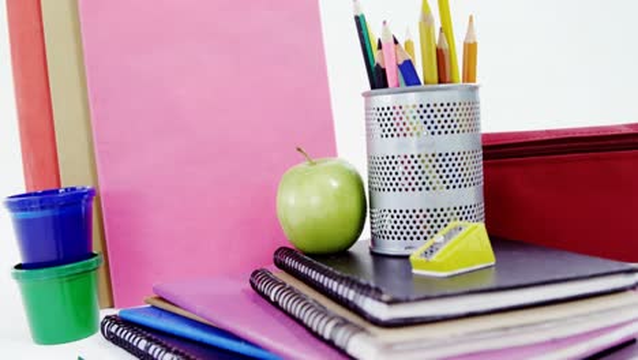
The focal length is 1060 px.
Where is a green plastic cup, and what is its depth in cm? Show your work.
Pixel: (60, 300)
Edge pixels: (42, 344), (93, 254)
Size in pixels = √((93 − 42)² + (344 − 254)²) = 103 px
Real size ≈ 6.5 cm
Distance = focal length × real size / size in pixels = 1060 × 6.5 / 103 = 66.9 cm
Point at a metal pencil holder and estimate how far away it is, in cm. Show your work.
Pixel: (421, 162)
Edge pixels: (406, 254), (435, 86)
Size in pixels = √((435 − 406)² + (254 − 86)²) = 170 px
Real size ≈ 10.5 cm
Distance = focal length × real size / size in pixels = 1060 × 10.5 / 170 = 65.5 cm
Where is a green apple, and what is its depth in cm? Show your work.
Pixel: (322, 205)
Edge pixels: (318, 160), (326, 252)
Size in pixels = √((326 − 318)² + (252 − 160)²) = 92 px
Real size ≈ 5.9 cm
Distance = focal length × real size / size in pixels = 1060 × 5.9 / 92 = 68.0 cm
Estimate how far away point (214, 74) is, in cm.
75.7
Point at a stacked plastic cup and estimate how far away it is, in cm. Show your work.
Pixel: (56, 262)
Edge pixels: (49, 190), (64, 341)
Size in pixels = √((64 − 49)² + (341 − 190)²) = 152 px
Real size ≈ 9.6 cm
Distance = focal length × real size / size in pixels = 1060 × 9.6 / 152 = 66.9 cm
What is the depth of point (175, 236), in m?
0.74
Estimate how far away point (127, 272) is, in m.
0.73
